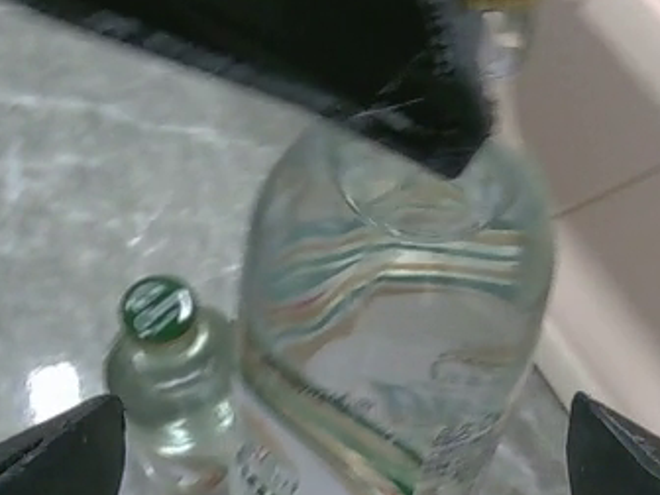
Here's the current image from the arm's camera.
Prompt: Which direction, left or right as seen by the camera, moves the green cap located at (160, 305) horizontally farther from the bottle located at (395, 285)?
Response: Left

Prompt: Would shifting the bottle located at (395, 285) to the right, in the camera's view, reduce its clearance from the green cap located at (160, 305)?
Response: No

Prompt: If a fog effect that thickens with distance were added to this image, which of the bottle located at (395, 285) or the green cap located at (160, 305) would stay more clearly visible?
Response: The bottle

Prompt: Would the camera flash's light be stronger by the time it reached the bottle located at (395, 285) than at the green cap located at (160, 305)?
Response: Yes

